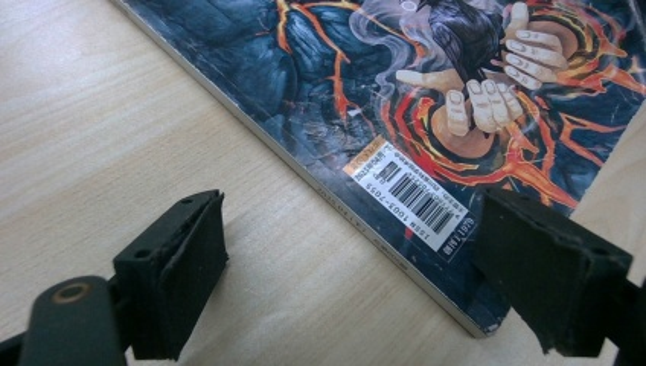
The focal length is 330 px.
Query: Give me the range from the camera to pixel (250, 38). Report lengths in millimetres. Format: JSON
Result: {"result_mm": 133}
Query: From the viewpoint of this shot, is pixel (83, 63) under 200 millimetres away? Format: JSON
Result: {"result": true}
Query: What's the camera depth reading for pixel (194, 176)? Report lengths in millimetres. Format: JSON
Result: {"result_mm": 114}
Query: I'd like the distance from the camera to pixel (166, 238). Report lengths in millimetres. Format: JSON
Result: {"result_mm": 65}
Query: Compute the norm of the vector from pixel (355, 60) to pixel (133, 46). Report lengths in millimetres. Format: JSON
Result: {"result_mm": 93}
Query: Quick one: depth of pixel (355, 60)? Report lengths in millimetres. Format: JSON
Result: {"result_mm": 132}
